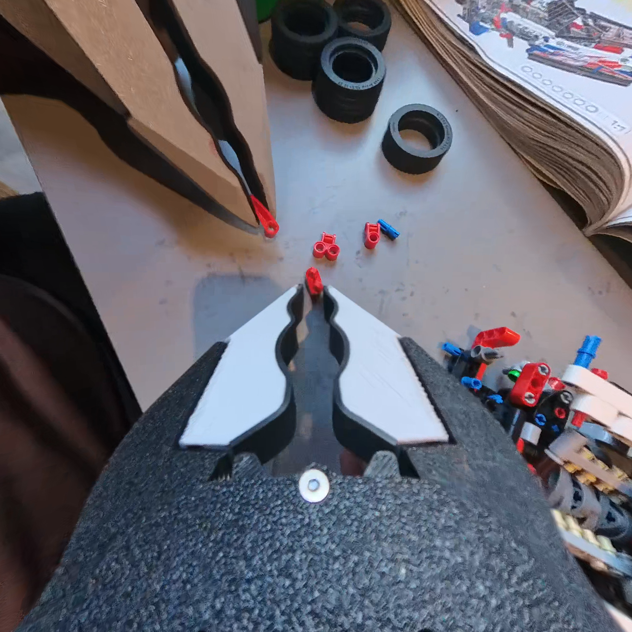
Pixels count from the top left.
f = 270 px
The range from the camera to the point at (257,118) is 0.120 m.
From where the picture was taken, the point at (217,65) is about 0.107 m away.
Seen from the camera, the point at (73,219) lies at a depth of 0.151 m.
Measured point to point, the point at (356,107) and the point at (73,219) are 0.183 m apart.
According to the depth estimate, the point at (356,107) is 0.171 m from the camera.
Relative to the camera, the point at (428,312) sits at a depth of 0.160 m.
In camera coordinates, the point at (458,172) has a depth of 0.183 m.
